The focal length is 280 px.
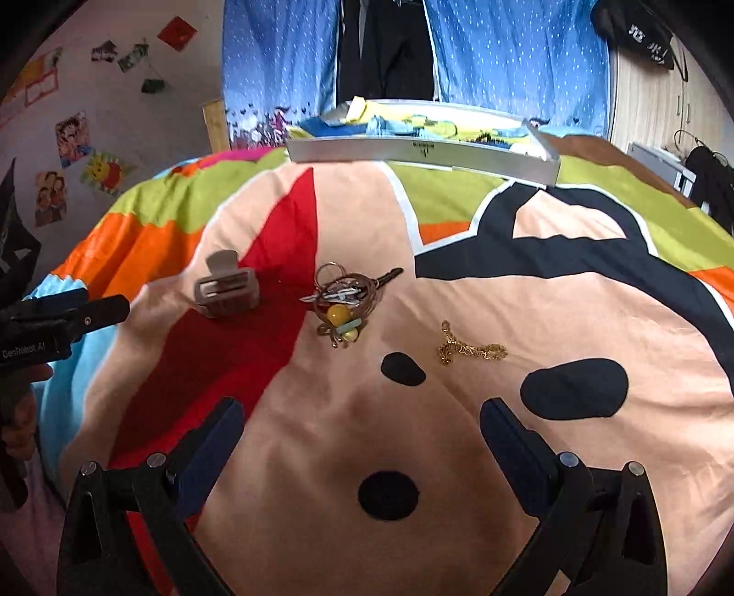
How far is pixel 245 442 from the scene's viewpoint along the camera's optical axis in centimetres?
13.6

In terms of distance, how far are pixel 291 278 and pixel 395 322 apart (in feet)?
0.411

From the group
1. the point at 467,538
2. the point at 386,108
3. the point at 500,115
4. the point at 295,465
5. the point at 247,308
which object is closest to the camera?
the point at 467,538

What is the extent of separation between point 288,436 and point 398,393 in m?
0.067

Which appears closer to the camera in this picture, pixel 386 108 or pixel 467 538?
pixel 467 538

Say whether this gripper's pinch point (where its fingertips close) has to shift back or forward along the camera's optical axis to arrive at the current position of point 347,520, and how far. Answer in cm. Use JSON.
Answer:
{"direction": "back", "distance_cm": 2.0}

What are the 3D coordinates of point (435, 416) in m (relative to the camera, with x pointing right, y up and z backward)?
(0.041, -0.055, -0.149)

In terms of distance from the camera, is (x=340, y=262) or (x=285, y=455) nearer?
(x=285, y=455)

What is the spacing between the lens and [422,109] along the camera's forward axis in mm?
409

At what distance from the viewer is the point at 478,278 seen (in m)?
0.232

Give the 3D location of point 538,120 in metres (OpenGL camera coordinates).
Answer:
(0.602, 0.678, -0.636)

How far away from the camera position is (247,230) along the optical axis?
0.307 metres

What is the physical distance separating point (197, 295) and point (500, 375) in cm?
26.5

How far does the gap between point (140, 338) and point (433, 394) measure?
251 millimetres

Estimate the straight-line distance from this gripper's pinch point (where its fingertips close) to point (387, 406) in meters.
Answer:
0.028

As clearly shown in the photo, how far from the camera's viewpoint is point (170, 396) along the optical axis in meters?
0.162

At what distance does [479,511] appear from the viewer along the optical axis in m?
0.104

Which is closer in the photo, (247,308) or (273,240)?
(247,308)

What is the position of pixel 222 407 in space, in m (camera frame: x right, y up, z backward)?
(-0.051, -0.033, -0.091)

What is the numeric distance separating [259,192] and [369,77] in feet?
2.869

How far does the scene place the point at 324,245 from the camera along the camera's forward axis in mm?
297

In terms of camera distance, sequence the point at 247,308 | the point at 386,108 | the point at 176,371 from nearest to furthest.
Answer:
1. the point at 176,371
2. the point at 247,308
3. the point at 386,108

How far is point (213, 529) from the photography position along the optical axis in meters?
0.098

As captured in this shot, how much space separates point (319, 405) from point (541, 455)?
12.3 cm

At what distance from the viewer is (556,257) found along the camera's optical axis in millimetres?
218

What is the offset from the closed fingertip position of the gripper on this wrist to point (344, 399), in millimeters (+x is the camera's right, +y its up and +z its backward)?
(-11, -11, -30)

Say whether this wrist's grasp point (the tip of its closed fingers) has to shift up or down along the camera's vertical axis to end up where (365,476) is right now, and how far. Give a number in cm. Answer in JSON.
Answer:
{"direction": "down", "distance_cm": 4.1}
